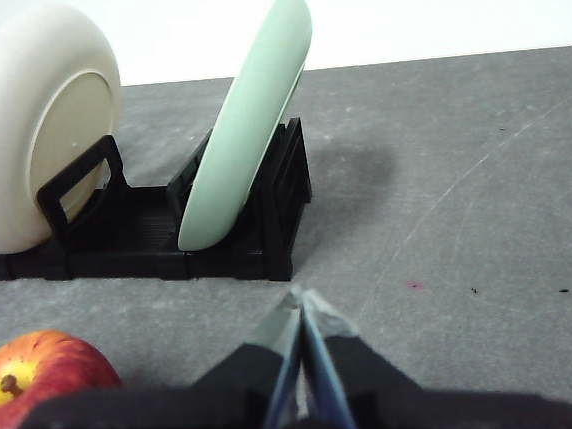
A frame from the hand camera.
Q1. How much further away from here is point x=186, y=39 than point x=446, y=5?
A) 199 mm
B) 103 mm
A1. B

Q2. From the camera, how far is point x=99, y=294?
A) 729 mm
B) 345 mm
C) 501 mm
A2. B

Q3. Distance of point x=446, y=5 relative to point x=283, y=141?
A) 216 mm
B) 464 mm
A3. B

